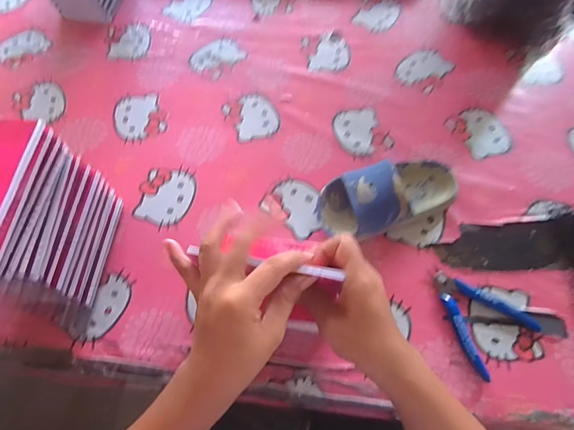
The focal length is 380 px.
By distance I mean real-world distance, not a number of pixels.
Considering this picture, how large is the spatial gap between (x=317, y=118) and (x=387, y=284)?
0.252 metres

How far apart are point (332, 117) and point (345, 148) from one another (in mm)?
55

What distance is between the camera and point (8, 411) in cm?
134.9

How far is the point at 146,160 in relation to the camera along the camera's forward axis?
1.691 feet

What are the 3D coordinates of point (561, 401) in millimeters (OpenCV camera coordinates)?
(277, 188, 379)

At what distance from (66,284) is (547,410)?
49.7 centimetres

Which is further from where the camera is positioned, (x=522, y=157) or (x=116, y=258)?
(x=522, y=157)

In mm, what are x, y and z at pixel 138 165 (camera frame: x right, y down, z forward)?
(-202, -67, 510)

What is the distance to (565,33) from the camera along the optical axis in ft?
1.963

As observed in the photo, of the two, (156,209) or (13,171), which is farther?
(156,209)

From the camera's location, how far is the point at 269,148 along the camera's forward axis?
1.700ft

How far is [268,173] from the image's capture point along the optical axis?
0.500 metres

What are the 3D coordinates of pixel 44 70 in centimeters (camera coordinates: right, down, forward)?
(-38.2, -22.8, 59.2)

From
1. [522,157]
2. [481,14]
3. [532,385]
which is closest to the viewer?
[532,385]

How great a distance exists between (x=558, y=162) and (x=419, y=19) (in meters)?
0.313

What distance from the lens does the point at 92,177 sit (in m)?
0.407

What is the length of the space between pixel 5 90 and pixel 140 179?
280mm

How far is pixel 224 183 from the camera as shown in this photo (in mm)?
496

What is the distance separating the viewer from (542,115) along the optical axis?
1.761ft

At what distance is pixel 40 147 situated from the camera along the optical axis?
331 mm

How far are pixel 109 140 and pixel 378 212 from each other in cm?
38.0

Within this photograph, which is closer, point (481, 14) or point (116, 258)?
point (116, 258)

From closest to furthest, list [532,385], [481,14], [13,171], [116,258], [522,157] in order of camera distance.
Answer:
[13,171]
[532,385]
[116,258]
[522,157]
[481,14]
